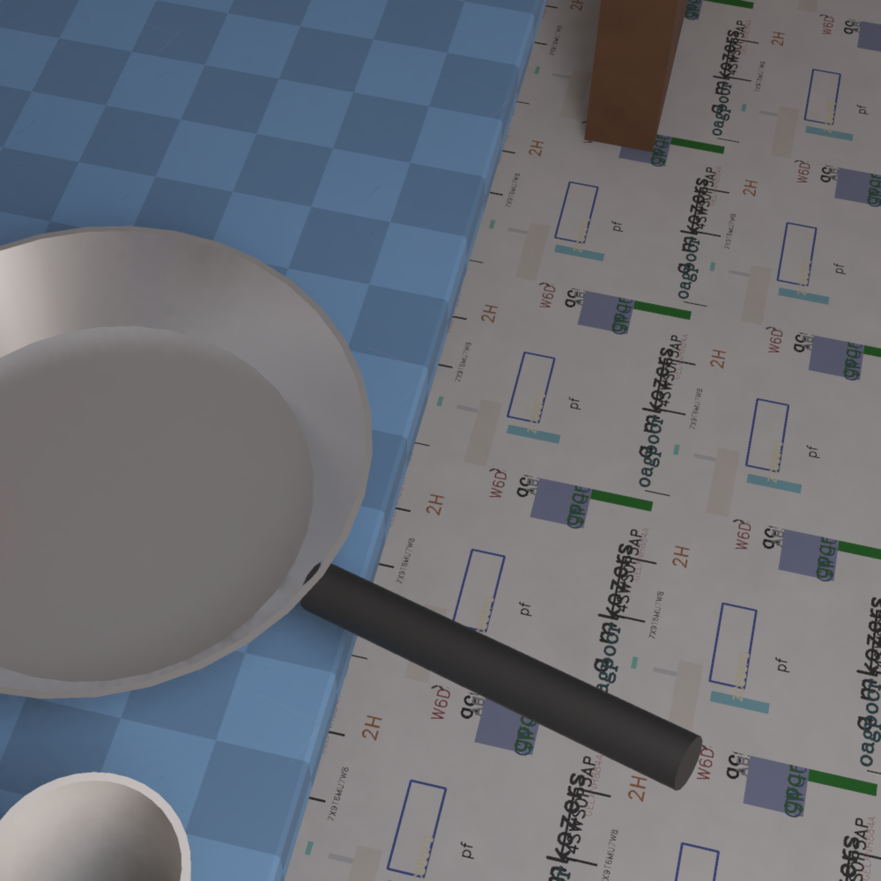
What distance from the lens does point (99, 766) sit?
706 millimetres

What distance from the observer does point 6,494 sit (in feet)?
2.53

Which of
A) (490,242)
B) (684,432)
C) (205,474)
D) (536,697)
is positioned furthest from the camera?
(490,242)

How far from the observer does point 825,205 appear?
2000mm

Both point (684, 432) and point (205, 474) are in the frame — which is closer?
point (205, 474)

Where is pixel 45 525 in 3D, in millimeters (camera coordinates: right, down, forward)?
(-174, 37, 764)

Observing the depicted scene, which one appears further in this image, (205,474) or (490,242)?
(490,242)

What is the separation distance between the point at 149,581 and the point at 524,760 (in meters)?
0.92

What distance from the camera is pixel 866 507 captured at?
177.5 centimetres

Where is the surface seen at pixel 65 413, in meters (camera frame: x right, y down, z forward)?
(-0.172, -0.012, 0.797)

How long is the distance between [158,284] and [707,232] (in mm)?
1251

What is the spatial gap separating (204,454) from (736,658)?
1.00m

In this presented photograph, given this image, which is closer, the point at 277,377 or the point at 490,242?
the point at 277,377

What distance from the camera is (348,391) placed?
0.76 meters

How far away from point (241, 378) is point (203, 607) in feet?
0.40

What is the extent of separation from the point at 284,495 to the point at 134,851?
0.629 ft

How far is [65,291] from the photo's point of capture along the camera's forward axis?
814 mm

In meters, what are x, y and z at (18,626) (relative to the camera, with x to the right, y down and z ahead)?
(-0.179, 0.079, 0.736)

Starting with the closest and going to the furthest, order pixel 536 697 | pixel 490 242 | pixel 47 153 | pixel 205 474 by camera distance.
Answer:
pixel 536 697, pixel 205 474, pixel 47 153, pixel 490 242

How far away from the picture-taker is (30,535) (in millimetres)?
761

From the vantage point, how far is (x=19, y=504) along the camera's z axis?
2.525ft

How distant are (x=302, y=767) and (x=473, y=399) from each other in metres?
1.15

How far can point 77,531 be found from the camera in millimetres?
762
